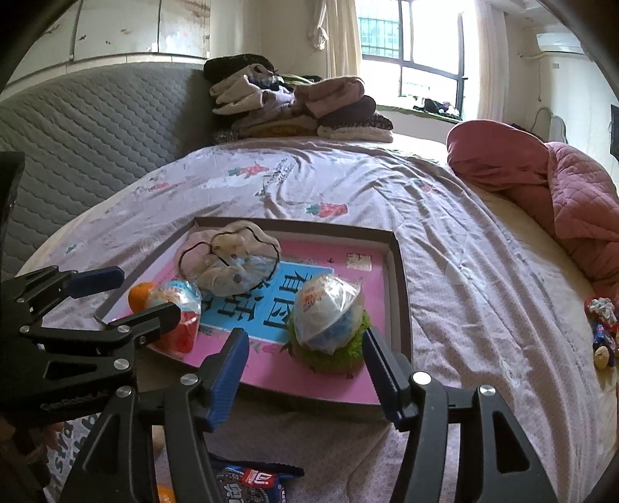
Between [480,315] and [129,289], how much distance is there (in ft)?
1.31

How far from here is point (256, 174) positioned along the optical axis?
1.807 ft

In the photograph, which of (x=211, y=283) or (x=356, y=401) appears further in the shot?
(x=211, y=283)

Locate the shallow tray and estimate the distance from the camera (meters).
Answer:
(400,271), 0.235 meters

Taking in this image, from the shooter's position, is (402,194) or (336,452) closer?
(336,452)

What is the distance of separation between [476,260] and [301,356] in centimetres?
29.0

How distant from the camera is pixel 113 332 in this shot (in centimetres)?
8.4

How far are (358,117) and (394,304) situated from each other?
3.614 ft

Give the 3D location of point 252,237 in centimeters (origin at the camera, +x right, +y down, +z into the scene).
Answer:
(-5.7, -3.5, 24.2)

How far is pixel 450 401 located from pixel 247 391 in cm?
12.8

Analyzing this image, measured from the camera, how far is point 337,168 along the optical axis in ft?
1.90

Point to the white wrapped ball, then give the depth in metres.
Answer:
[325,310], 0.143 metres

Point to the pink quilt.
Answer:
(573, 194)

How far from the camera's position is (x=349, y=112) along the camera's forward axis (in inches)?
37.67

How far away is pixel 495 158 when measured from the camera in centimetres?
49.6

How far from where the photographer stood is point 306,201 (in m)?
0.43

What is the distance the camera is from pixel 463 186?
469mm

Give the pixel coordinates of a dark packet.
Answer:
[252, 480]

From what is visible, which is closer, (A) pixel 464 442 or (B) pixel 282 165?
(A) pixel 464 442

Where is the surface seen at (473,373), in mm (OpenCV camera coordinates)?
(148, 92, 159)

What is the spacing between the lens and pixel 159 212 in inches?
16.78

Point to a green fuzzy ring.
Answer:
[337, 356]
